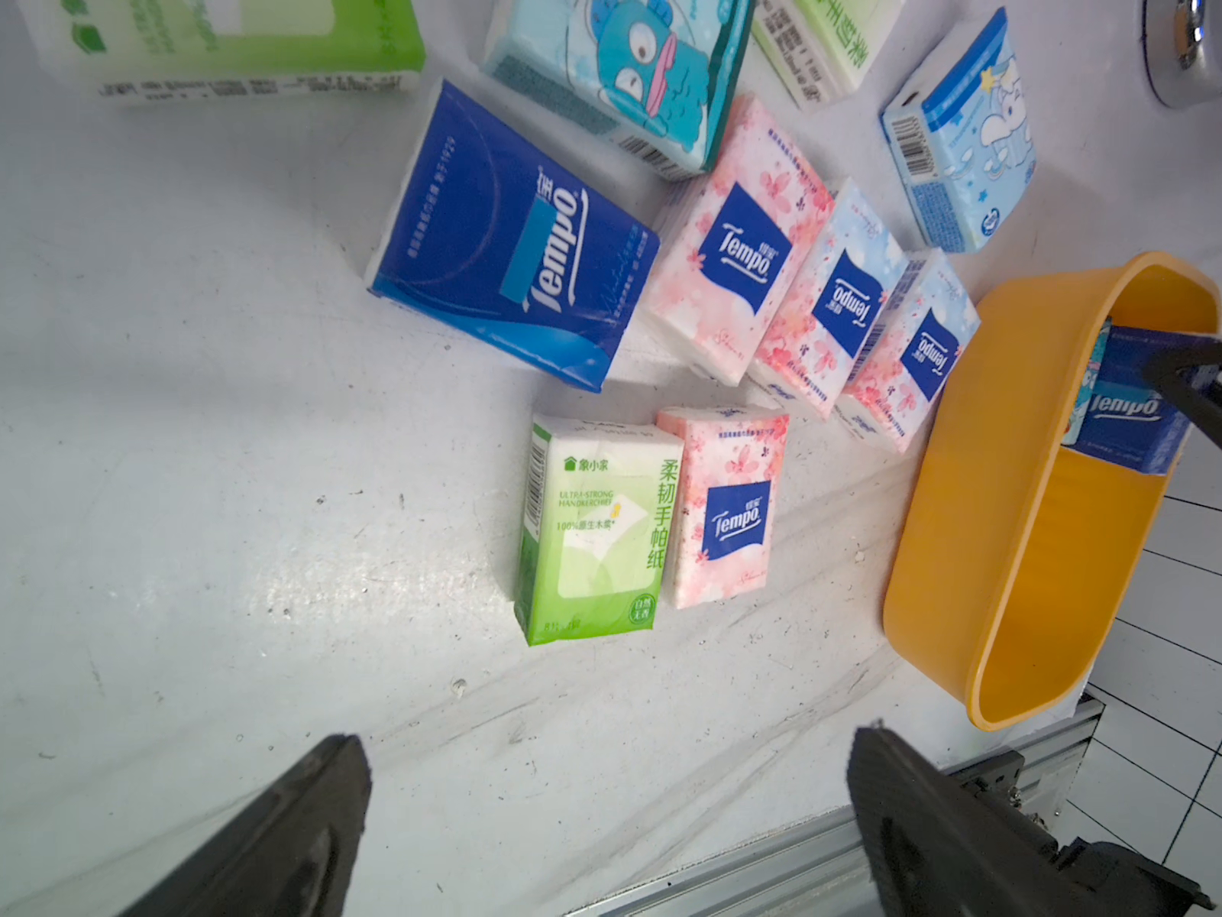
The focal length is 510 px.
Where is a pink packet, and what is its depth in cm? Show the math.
Pixel: (744, 218)
Opposite edges: (666, 201), (797, 272)
Size in the image = sqrt((797 - 666)^2 + (272 - 201)^2) = 149 px
True size: about 5.2 cm
Distance from the camera = focal length * true size / size in the image = 510 * 5.2 / 149 = 17.8 cm
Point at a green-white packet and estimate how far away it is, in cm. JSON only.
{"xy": [127, 49], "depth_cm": 10.1}
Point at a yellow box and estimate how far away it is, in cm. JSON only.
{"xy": [1029, 523], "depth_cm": 23.5}
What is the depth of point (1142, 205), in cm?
34.2
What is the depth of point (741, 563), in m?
0.215
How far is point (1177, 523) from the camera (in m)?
0.539
